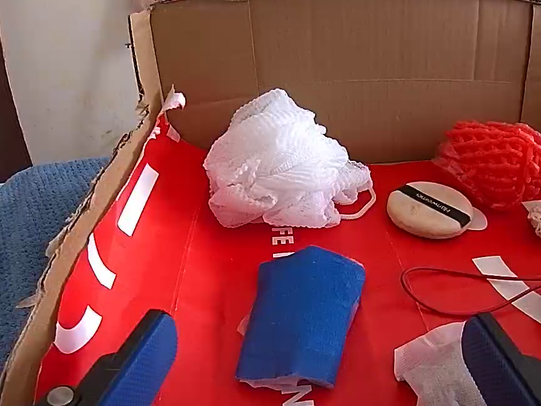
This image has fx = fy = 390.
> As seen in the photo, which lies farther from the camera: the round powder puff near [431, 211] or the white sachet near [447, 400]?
round powder puff
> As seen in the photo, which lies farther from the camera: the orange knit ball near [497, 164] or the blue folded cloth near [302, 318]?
orange knit ball
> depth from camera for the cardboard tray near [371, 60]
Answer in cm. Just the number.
25.5
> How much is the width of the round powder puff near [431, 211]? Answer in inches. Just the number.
2.1
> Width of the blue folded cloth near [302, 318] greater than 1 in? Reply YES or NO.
YES.
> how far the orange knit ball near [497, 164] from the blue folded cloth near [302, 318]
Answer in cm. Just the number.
15.5
